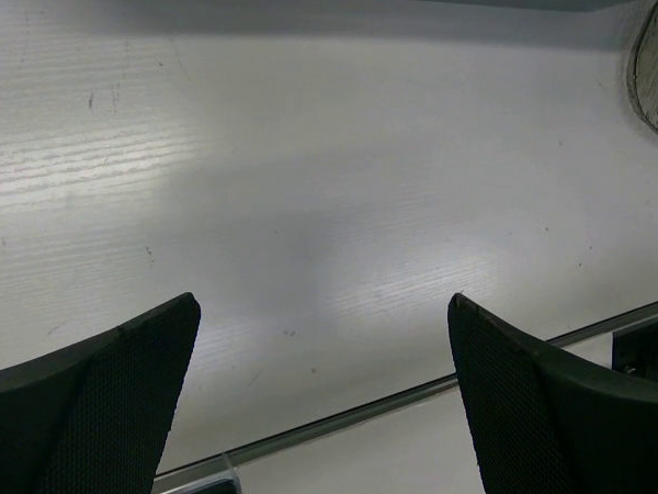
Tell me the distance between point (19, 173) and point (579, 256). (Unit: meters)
0.481 meters

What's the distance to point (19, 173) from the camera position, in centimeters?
26.9 centimeters

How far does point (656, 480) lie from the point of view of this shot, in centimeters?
5.4 centimeters

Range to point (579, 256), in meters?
0.432 meters

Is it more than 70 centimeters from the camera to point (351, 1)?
nope

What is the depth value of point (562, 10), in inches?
14.9 inches

